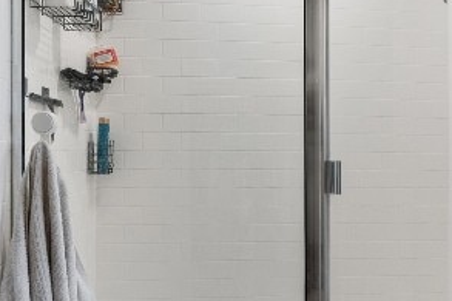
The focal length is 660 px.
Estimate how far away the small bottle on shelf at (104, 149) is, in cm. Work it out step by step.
Endpoints: (104, 117), (104, 174)
True size ~ 17.8 cm
Size in pixels = 174 - 117 = 57 px
Distance from the camera = focal length * true size / size in pixels = 660 * 17.8 / 57 = 206.1 cm
